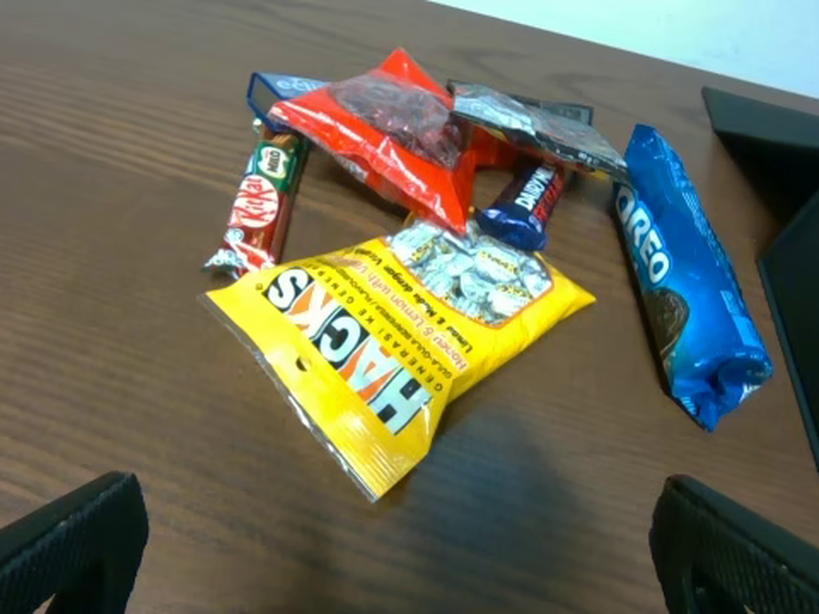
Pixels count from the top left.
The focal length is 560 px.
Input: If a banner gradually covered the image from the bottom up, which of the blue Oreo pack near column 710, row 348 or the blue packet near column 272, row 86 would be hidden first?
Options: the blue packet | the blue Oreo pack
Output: the blue Oreo pack
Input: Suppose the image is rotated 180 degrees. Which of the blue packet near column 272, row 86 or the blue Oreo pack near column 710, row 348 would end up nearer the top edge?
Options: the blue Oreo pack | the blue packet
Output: the blue Oreo pack
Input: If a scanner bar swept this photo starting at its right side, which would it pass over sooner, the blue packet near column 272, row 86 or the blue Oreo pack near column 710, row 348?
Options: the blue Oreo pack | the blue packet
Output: the blue Oreo pack
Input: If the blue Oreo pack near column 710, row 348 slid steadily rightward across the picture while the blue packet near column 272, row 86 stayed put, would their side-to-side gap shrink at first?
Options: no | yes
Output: no
